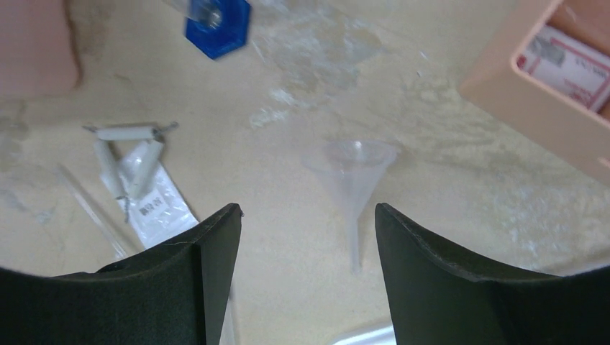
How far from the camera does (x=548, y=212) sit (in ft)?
0.726

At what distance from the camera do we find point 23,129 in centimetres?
29.2

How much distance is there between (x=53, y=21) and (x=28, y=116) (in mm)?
98

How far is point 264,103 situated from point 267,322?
0.188 meters

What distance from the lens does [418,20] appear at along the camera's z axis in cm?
22.0

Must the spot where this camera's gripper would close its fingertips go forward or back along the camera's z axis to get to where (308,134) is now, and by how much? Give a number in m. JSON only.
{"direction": "forward", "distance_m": 0.095}

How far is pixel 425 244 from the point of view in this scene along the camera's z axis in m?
0.094

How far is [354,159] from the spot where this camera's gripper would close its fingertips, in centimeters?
10.2

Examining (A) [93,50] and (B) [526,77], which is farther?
(A) [93,50]

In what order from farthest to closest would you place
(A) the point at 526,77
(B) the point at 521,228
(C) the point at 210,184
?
(C) the point at 210,184 > (B) the point at 521,228 > (A) the point at 526,77

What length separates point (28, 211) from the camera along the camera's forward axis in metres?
0.304

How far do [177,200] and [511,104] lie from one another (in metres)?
0.256

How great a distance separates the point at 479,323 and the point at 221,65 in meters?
0.246

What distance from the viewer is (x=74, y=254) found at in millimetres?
301

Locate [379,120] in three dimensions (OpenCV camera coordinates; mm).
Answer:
(51, -43, 234)

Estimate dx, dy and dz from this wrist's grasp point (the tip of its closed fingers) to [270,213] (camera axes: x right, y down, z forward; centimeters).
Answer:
(-3.1, 1.5, 10.9)

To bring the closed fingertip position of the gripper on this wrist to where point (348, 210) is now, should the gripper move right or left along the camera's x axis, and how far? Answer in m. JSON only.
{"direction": "right", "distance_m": 0.031}

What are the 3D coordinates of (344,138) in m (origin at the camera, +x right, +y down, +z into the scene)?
(0.026, -0.030, 0.240)

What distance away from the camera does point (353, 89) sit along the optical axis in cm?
23.4

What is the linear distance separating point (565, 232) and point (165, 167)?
0.317 m

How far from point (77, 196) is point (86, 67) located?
4.69 inches

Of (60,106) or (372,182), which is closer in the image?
(372,182)

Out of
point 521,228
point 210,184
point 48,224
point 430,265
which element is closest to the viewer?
point 430,265

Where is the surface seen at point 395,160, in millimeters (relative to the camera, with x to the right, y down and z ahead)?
(64, -13, 236)

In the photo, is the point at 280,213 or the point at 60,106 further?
the point at 60,106

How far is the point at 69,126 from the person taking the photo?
28.2 centimetres

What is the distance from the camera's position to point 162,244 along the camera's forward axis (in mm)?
95
